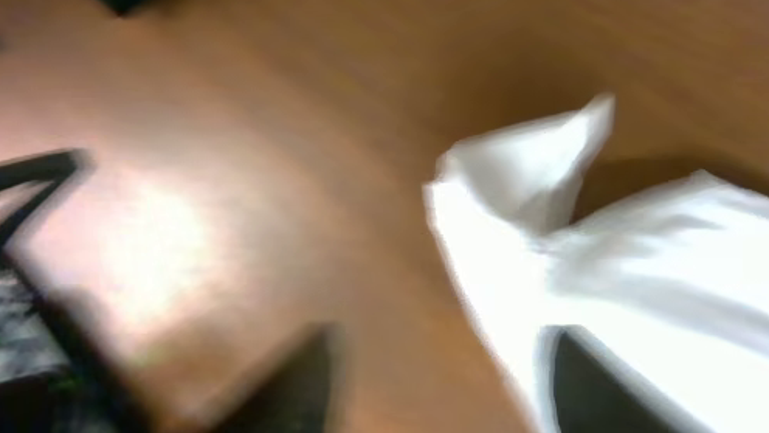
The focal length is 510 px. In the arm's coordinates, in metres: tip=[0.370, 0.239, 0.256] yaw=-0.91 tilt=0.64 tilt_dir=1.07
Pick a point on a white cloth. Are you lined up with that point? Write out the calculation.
White cloth: pixel (757, 308)
Where the gripper would land, going straight down: (551, 273)
Gap right in the image ≈ 0.123 m
Gap up in the image ≈ -0.017 m
Image right, in the arm's axes = (cos(yaw), sin(yaw)) = (cos(-0.91), sin(-0.91)) = (0.614, -0.790)
Image up, in the arm's axes = (-sin(yaw), cos(yaw)) = (0.790, 0.614)
Move = gap right * image right + gap up * image up = 0.123 * (0.614, -0.790) + (-0.017) * (0.790, 0.614) = (0.062, -0.108) m
New position = tip + move = (0.370, 0.239) + (0.062, -0.108) = (0.432, 0.131) m
Distance to move = sqrt(0.062^2 + (-0.108)^2) = 0.125 m
Lined up (within 0.02 m)? 0.125 >= 0.02, so no
